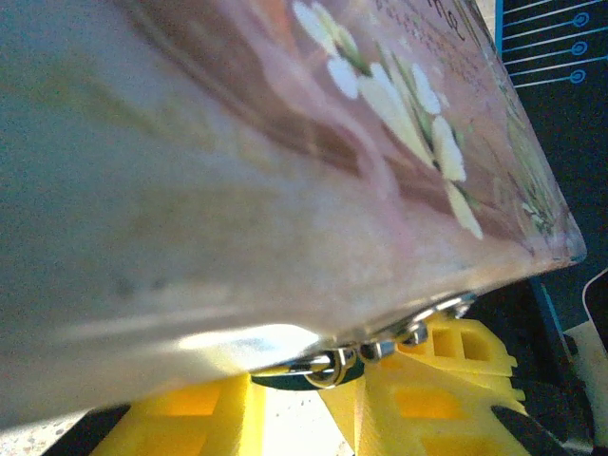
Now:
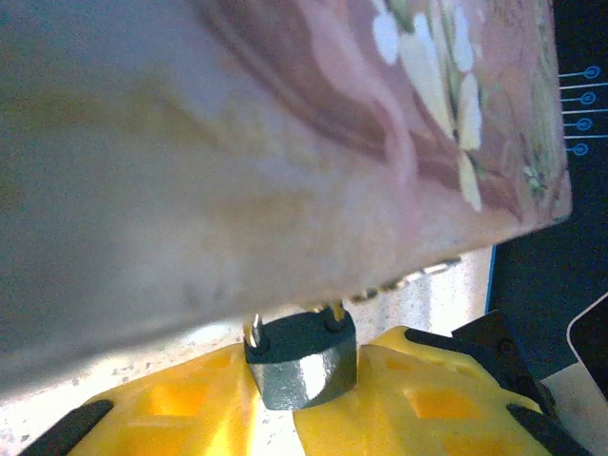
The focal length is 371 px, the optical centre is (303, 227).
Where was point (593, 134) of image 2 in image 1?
[589, 58]
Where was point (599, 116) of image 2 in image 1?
[595, 37]
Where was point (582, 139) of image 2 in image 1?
[579, 65]
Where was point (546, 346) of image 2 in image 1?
[559, 285]
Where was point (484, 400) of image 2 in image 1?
on the gripper
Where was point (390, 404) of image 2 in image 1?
on the gripper
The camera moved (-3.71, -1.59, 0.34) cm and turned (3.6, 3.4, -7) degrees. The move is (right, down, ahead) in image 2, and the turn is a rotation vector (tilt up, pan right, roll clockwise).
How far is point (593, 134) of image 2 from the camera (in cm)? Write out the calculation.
Same point in image 1: (589, 58)
Lens distortion: small
With the camera's turn undone = (589, 58) rotated by (-3.6, -3.4, 7) degrees = (565, 124)
Disparity in x = 565 - 593 = -28 px
Pixels from centre = 565 - 303 = 262 px
Depth = (focal length * move right - pixels from centre * move ahead) / disparity = (371 * (-3.71) - 262 * 0.34) / (-28) = (-1376.41 - 89.08) / (-28) = -1465.49 / (-28) = 52.3 cm
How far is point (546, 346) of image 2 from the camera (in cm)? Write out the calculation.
Same point in image 1: (559, 285)
Lens distortion: small
With the camera's turn undone = (559, 285) rotated by (-3.6, -3.4, 7) degrees = (521, 335)
Disparity in x = 521 - 546 = -25 px
Pixels from centre = 521 - 303 = 218 px
Depth = (focal length * move right - pixels from centre * move ahead) / disparity = (371 * (-3.71) - 218 * 0.34) / (-25) = (-1376.41 - 74.12) / (-25) = -1450.53 / (-25) = 58.0 cm
